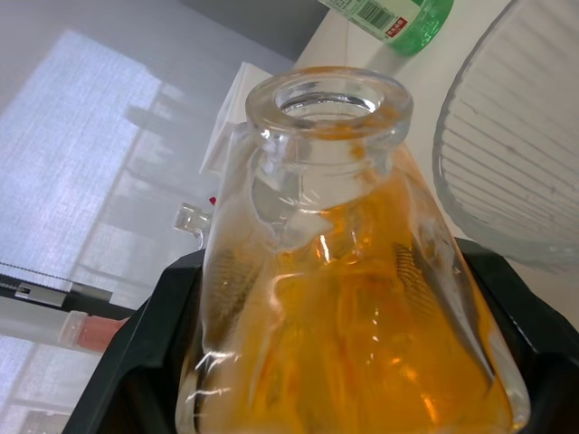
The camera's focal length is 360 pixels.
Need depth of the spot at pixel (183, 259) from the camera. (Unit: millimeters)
about 80 mm
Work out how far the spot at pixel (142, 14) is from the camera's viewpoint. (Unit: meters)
about 0.799 m
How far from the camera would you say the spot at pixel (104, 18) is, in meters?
about 0.767 m
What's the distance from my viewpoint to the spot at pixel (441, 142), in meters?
about 0.087 m
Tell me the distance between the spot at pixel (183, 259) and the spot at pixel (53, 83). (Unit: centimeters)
about 81.0 cm
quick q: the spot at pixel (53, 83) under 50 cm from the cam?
no
